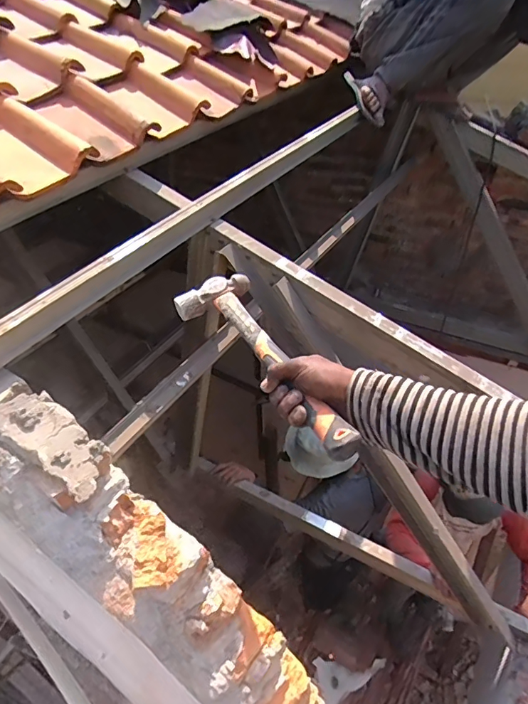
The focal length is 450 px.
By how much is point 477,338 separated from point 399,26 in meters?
1.379

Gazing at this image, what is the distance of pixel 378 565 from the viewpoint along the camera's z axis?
134.5cm

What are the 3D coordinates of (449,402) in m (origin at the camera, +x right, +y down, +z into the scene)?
(0.183, 0.050, 0.441)

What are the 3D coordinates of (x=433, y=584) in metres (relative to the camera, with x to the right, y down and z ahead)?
(0.479, 0.658, 1.261)

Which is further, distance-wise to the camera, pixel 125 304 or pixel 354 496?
pixel 125 304

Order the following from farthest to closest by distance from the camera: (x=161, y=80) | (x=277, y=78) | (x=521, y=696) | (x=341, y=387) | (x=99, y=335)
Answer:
(x=99, y=335), (x=521, y=696), (x=277, y=78), (x=161, y=80), (x=341, y=387)

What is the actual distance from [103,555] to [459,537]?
1.933 m

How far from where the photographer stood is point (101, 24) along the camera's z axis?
119.1 cm

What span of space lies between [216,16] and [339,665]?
270.6cm

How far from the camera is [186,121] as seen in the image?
3.385 ft

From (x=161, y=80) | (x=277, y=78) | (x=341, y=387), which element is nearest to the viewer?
(x=341, y=387)

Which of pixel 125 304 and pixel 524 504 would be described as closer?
pixel 524 504

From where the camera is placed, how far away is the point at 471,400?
44.3cm

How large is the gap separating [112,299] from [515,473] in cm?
234.9

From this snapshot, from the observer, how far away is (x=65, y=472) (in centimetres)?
56.0

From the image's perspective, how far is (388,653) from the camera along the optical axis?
7.437 feet

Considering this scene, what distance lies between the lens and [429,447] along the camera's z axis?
44.6 centimetres

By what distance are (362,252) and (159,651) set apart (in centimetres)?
203.3

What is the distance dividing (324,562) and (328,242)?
138.1 cm

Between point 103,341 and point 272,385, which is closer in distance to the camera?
point 272,385

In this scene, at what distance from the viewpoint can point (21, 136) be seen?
0.833 meters

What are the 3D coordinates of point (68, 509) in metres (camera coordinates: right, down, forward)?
(-0.249, 0.201, 0.570)

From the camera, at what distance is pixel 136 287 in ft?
8.221
